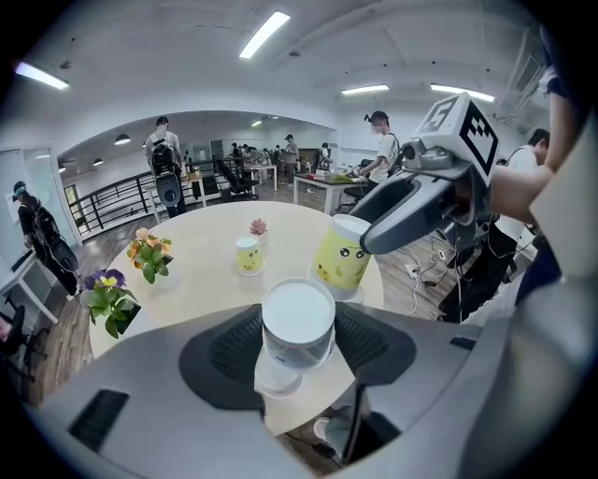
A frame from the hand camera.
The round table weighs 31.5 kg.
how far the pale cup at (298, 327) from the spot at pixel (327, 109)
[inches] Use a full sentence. The distance of the pale cup at (298, 327) from the spot at pixel (327, 109) is about 226.6 inches.
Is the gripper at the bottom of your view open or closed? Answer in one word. Open
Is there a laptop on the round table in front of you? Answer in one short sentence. No, there is no laptop on the round table.
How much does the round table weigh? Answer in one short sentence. The round table weighs 31.5 kg.
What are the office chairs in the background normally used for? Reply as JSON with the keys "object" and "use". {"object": "office chair", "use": "sitting on"}
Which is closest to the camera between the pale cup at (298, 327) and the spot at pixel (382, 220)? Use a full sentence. Measured from the camera, the closer of the pale cup at (298, 327) and the spot at pixel (382, 220) is the pale cup at (298, 327).
